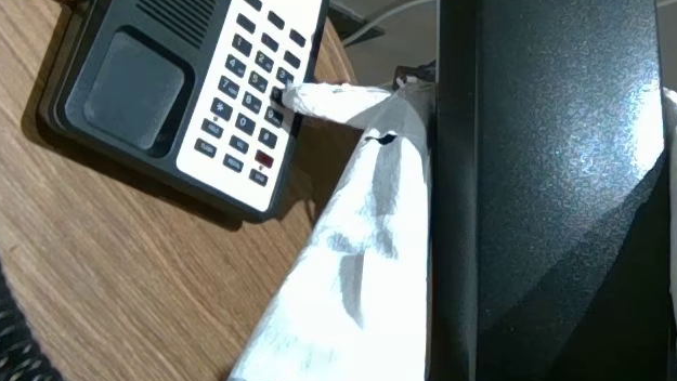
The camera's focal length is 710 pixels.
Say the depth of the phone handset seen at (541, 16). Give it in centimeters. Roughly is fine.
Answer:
I'd say 10 centimeters.
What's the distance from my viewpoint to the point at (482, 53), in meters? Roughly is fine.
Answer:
About 0.10 meters.
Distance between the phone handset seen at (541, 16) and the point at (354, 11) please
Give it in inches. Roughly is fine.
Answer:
Just about 35 inches.
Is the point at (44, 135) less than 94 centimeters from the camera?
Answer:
yes
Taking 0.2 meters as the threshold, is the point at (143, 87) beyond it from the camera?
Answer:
yes
